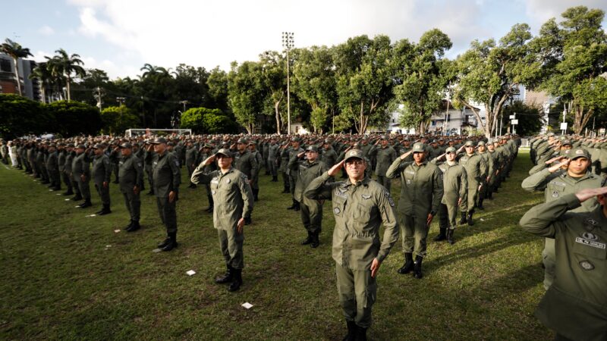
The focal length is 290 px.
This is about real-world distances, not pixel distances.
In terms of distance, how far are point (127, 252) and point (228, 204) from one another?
3614 mm

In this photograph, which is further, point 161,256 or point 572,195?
point 161,256

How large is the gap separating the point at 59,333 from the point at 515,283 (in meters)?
7.49

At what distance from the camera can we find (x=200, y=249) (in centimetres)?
698

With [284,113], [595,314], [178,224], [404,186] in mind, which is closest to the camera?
[595,314]

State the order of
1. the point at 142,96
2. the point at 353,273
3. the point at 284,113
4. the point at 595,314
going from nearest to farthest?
the point at 595,314, the point at 353,273, the point at 284,113, the point at 142,96

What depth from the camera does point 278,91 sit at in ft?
149

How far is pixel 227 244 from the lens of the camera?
17.4 ft

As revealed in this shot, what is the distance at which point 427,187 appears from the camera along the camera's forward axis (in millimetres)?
5500

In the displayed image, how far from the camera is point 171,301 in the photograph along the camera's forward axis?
494 cm

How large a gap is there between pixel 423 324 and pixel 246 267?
11.4ft

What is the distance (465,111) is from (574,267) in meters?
87.7

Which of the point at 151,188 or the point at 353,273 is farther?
the point at 151,188

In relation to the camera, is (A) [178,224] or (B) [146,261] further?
(A) [178,224]

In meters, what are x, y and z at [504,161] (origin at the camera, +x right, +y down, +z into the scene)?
(9.06, -0.43, 13.16)

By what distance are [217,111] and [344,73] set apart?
2521cm

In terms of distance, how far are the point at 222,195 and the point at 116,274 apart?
2.92 m

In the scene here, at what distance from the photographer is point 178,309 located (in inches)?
185

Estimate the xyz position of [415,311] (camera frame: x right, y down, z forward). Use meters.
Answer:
(1.74, 2.20, 4.55)

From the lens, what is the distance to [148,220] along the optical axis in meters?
9.21

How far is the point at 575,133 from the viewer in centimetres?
2778

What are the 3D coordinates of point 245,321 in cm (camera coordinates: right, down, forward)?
(-88, 228, 441)

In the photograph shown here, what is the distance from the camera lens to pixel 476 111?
3123cm
